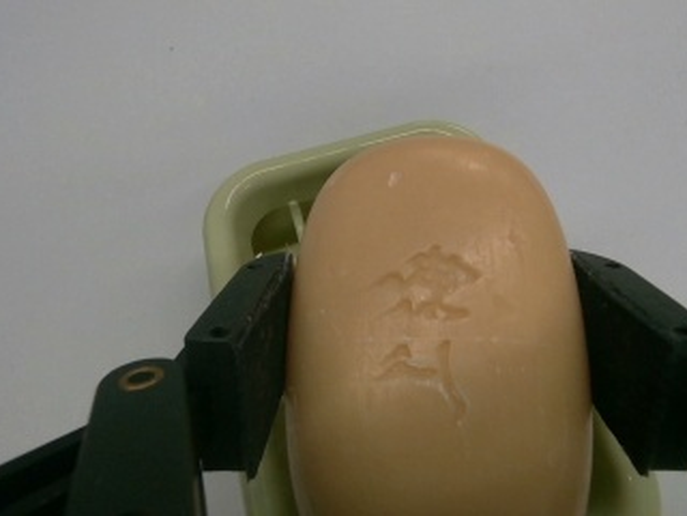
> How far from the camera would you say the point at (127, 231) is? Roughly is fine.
Estimated at 17 centimeters.
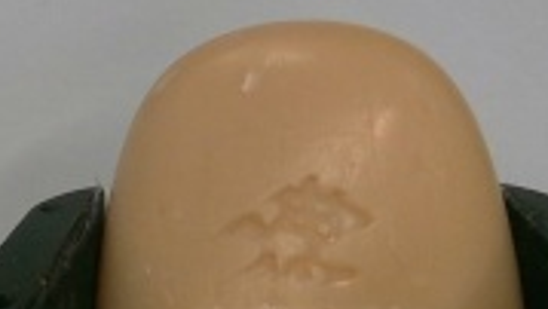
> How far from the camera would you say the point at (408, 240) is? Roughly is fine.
Estimated at 7 centimeters.
